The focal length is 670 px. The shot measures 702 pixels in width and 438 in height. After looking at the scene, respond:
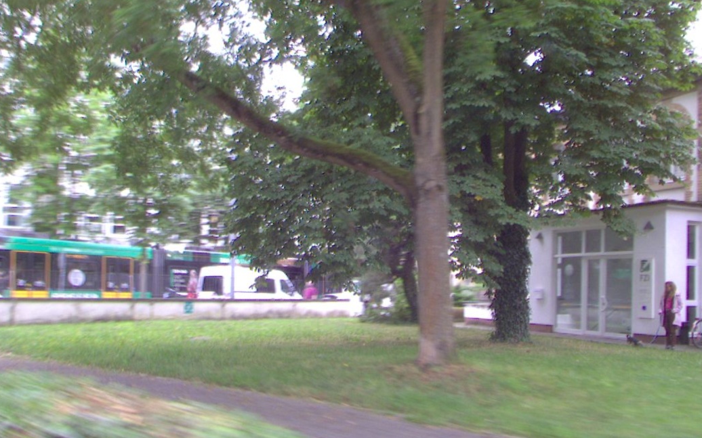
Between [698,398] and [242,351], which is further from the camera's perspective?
[242,351]

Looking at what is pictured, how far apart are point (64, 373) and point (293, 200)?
5.71m

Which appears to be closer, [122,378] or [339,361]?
[122,378]

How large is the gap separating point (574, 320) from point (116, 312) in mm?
15624

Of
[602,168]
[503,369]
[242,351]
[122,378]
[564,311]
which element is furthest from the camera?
[564,311]

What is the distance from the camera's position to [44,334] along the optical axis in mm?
14654

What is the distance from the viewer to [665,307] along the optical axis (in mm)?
16766

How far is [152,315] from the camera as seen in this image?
21165 millimetres

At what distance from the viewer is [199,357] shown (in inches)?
420

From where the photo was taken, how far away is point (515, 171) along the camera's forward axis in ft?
53.9

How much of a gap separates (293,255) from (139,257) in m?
14.7

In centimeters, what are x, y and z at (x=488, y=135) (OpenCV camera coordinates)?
(335, -195, 1665)

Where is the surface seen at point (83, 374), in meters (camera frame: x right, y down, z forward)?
(-3.71, 2.07, 8.92)

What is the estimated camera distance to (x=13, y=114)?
13.3 m

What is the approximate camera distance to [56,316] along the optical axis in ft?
61.0

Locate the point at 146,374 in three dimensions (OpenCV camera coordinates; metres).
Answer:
(-2.89, 2.10, 9.13)

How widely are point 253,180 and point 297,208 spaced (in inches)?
104

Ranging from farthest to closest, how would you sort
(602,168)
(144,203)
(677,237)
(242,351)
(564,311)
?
(144,203), (564,311), (677,237), (602,168), (242,351)

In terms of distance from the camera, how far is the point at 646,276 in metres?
18.9

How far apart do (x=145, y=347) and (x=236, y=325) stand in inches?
330

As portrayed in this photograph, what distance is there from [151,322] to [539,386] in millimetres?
14162

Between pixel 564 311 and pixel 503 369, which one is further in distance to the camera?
pixel 564 311

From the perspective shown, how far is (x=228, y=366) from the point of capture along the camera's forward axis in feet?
32.3
